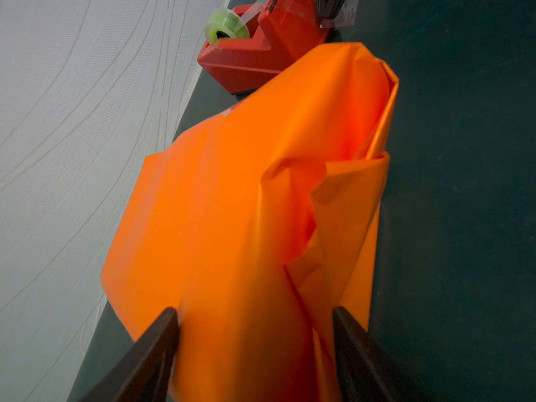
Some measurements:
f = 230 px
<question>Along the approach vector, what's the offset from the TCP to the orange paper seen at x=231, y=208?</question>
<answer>1.1 cm</answer>
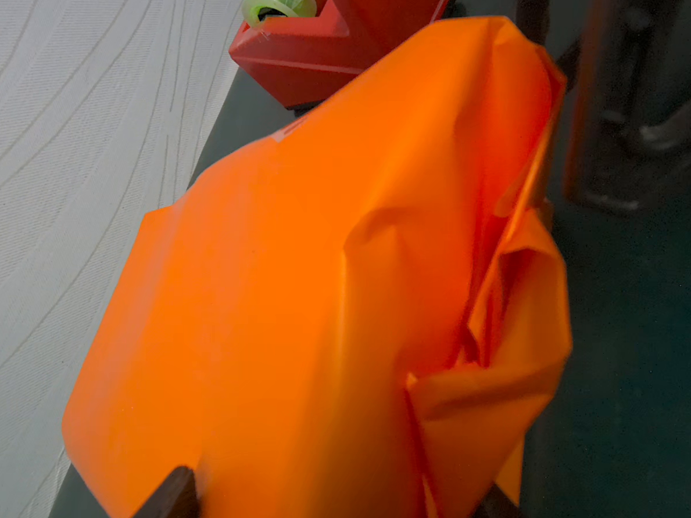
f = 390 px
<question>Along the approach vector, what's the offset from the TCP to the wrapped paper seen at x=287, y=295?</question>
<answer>1.7 cm</answer>
